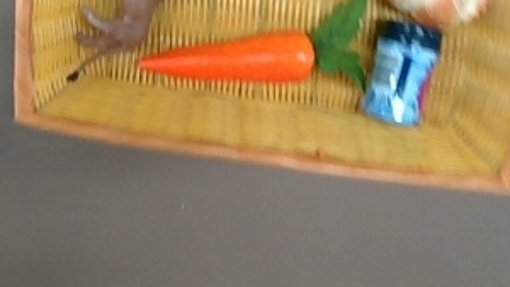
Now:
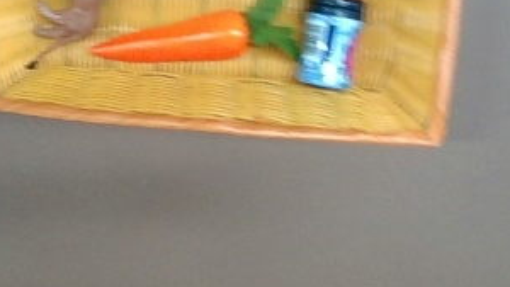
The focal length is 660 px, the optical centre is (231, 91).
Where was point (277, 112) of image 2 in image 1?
[340, 146]
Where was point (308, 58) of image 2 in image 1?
[379, 90]
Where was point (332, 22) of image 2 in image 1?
[409, 55]
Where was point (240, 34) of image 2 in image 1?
[307, 59]
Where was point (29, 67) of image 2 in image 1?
[70, 78]
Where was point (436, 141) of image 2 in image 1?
[509, 190]
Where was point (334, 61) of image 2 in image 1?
[406, 96]
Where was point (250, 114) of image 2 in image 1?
[311, 147]
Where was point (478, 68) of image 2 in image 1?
out of view
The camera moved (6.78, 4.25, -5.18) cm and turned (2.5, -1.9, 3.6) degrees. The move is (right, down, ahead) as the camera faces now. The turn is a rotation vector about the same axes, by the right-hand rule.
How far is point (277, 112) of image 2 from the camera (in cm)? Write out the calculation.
Match in image 1: (340, 146)
Lens distortion: small
Without the rotation = (340, 146) rotated by (-2.5, 1.9, -3.6) degrees = (367, 168)
Disparity in x = 367 - 277 = 90 px
Pixels from centre = 367 - 231 = 136 px
Depth = (focal length * move right - pixels from centre * move ahead) / disparity = (660 * 6.78 - 136 * (-5.18)) / 90 = (4474.8 - (-704.48)) / 90 = 5179.28 / 90 = 57.5 cm
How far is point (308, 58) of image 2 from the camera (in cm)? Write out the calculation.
Match in image 1: (379, 90)
Lens distortion: small
Without the rotation = (379, 90) rotated by (-2.5, 1.9, -3.6) degrees = (403, 109)
Disparity in x = 403 - 308 = 95 px
Pixels from centre = 403 - 231 = 172 px
Depth = (focal length * move right - pixels from centre * move ahead) / disparity = (660 * 6.78 - 172 * (-5.18)) / 95 = (4474.8 - (-890.96)) / 95 = 5365.76 / 95 = 56.5 cm
